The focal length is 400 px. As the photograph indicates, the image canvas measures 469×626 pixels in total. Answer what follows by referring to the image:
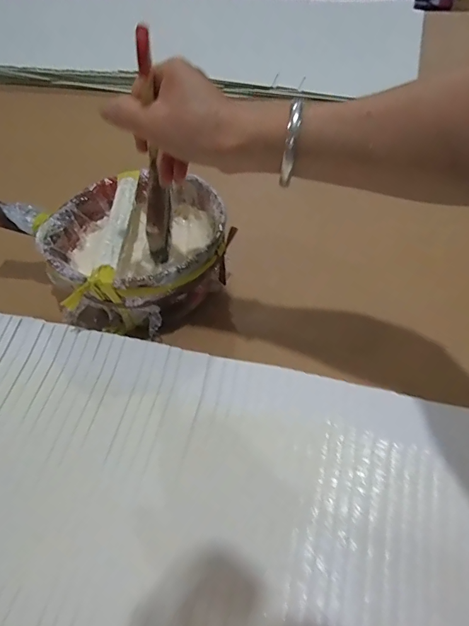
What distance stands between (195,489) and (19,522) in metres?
0.155

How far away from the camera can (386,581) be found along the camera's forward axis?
31.0 centimetres

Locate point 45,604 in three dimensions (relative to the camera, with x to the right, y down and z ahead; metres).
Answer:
(-0.151, 0.233, 0.318)

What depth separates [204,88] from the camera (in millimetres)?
286

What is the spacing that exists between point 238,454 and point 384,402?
0.147 m

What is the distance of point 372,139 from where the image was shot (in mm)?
243

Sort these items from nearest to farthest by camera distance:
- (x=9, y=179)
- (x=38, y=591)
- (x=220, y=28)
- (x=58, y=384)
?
(x=38, y=591) → (x=58, y=384) → (x=9, y=179) → (x=220, y=28)

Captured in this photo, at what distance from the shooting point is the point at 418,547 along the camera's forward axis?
0.320 meters

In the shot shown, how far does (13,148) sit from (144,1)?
576 mm

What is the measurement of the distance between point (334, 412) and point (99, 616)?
0.253 metres

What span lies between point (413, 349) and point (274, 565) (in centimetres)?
25.6

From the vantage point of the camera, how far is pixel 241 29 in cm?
100.8

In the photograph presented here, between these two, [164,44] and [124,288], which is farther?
[164,44]

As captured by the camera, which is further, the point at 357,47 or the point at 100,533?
the point at 357,47

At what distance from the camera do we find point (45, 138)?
79.9cm

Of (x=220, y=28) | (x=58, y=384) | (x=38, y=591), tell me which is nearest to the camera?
(x=38, y=591)

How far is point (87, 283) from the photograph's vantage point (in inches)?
15.34

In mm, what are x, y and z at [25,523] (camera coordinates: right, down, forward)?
(-180, 181, 342)

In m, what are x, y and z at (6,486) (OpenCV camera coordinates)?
(-0.206, 0.157, 0.358)

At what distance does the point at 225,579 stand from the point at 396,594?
132 mm

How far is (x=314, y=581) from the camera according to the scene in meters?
0.309

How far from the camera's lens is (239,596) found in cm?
30.4

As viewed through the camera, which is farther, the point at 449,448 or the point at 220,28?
the point at 220,28
